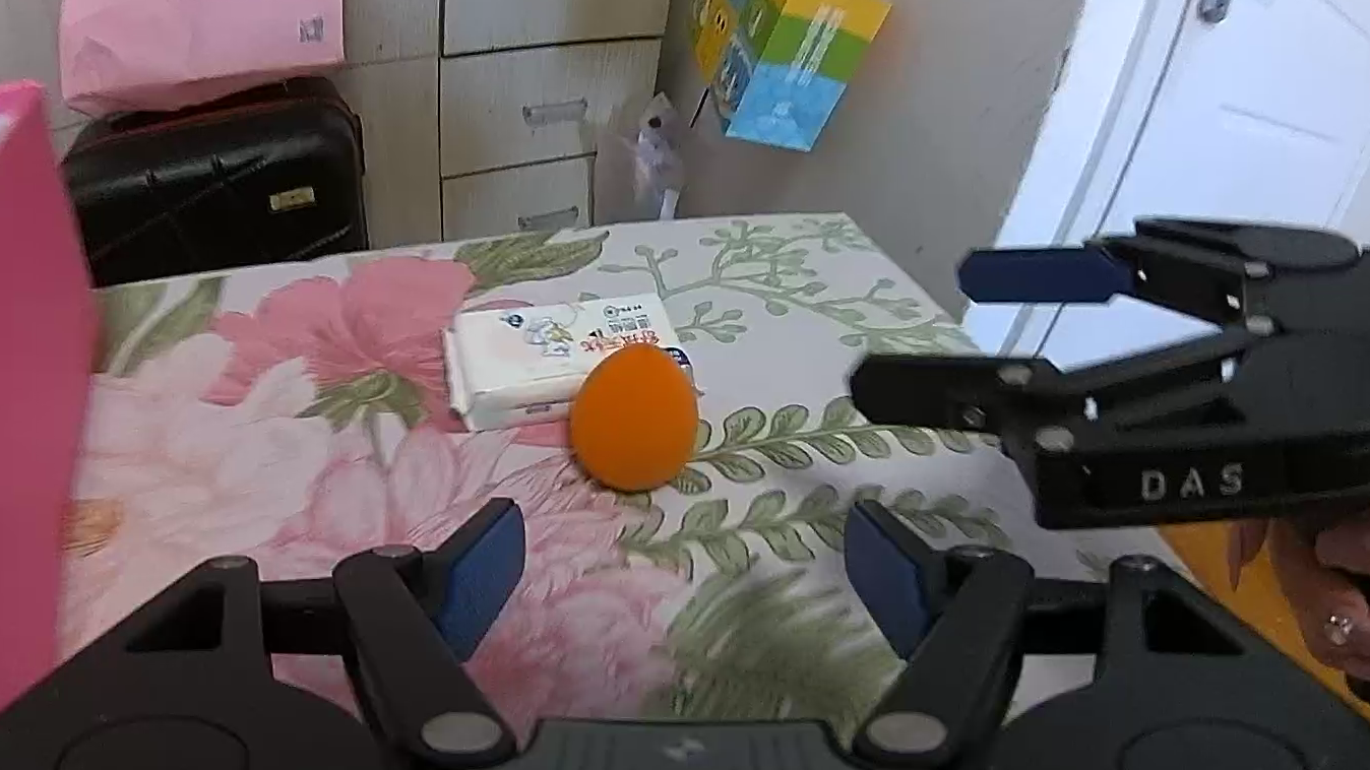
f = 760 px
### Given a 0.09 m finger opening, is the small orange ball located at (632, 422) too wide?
No

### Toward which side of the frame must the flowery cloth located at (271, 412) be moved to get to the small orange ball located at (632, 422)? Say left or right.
Right

